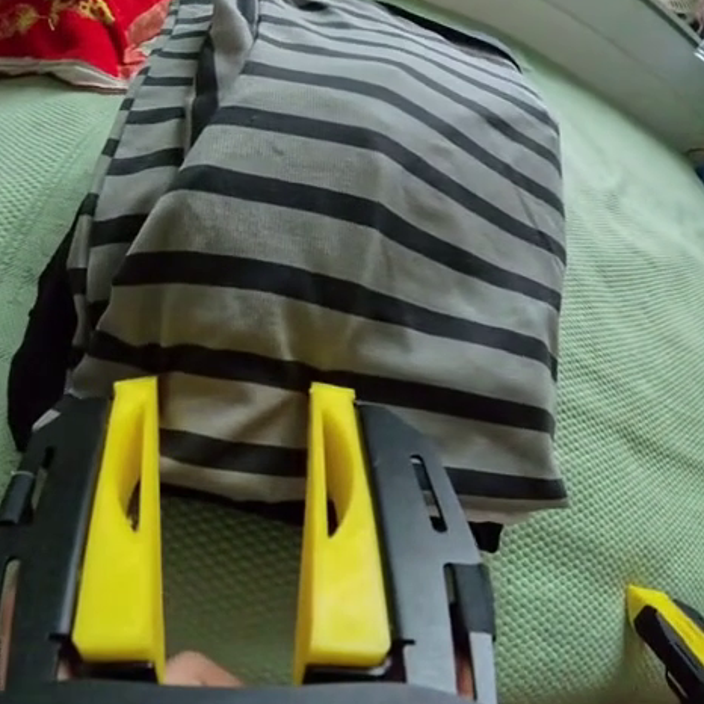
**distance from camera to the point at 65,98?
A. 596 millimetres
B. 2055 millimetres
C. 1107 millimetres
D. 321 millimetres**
D.

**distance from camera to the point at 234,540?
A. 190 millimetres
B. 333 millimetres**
A.

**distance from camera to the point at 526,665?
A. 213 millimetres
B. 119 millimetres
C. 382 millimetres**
A.

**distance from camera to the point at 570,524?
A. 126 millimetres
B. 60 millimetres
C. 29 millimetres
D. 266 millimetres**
D.

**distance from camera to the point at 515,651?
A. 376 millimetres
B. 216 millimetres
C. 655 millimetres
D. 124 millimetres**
B.

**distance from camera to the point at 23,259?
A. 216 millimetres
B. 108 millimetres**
A.

